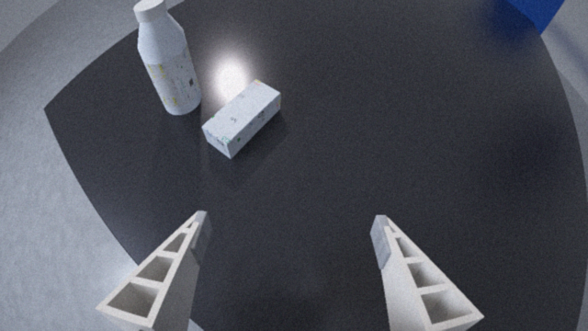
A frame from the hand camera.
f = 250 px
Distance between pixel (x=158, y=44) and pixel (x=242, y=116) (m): 0.11 m
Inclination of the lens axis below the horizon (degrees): 63°
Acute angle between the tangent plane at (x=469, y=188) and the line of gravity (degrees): 90°
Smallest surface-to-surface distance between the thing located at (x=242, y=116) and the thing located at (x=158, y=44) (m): 0.05 m
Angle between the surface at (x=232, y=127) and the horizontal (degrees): 0°
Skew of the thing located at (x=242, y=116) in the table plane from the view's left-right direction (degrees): 54°
